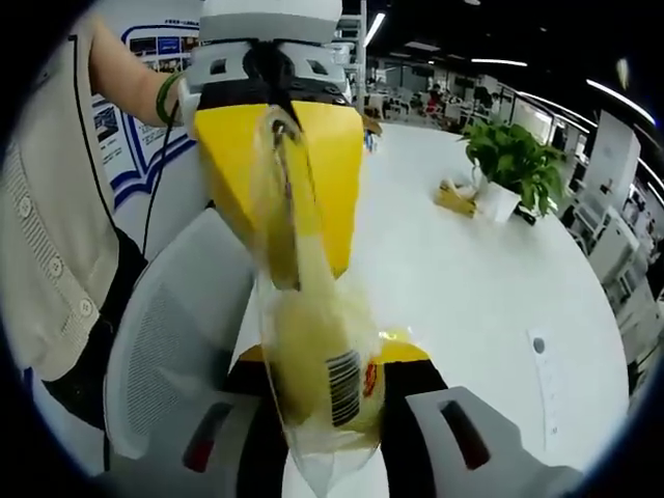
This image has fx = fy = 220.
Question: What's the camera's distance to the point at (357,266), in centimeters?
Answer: 45.1

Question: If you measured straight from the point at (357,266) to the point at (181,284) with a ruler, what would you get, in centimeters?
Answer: 33.8

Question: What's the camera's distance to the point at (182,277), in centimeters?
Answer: 28.9

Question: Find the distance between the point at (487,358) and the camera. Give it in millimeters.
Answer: 280

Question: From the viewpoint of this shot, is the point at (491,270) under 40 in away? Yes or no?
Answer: yes

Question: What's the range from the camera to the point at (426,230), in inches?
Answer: 21.0

